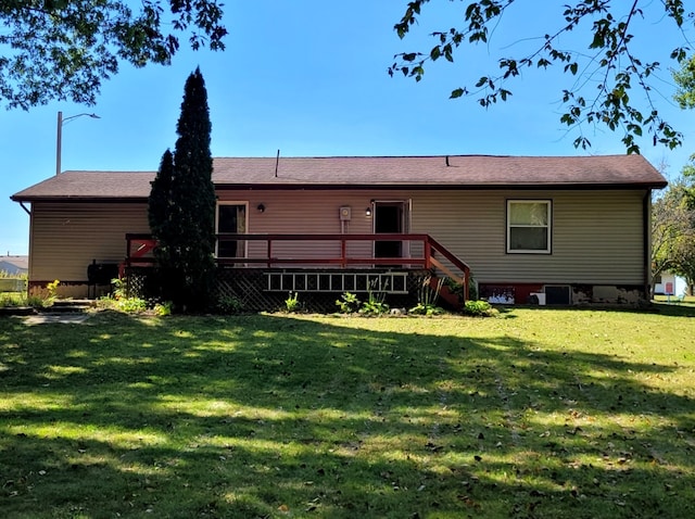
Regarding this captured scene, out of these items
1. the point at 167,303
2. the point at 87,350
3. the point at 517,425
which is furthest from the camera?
the point at 167,303

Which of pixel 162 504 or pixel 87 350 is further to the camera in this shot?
pixel 87 350

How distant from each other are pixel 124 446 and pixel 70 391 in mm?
1822

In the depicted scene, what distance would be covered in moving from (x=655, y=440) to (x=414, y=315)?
6.34 meters

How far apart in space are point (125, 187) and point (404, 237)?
8.22 metres

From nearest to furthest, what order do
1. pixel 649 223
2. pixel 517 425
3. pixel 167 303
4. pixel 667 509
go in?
pixel 667 509, pixel 517 425, pixel 167 303, pixel 649 223

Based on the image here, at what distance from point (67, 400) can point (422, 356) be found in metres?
3.72

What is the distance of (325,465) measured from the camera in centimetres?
338

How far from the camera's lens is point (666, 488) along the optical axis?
3064 mm

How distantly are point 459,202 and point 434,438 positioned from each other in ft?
34.3

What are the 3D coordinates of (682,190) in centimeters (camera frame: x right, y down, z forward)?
(1825, -376, 2983)

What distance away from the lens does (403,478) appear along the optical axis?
320cm

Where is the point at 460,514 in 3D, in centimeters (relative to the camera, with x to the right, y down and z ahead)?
(57, 128, 275)

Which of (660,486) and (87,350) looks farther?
(87,350)

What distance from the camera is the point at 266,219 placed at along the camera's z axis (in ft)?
46.3

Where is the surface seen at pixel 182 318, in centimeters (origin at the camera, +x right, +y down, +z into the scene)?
(-276, 99, 920)

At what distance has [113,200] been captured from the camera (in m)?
14.2

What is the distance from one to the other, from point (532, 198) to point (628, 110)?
9297mm

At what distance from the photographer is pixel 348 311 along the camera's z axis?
10570 millimetres

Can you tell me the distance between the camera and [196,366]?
607cm

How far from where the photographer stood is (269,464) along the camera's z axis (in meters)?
3.40

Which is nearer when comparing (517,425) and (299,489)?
(299,489)

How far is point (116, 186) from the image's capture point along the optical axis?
1505 cm
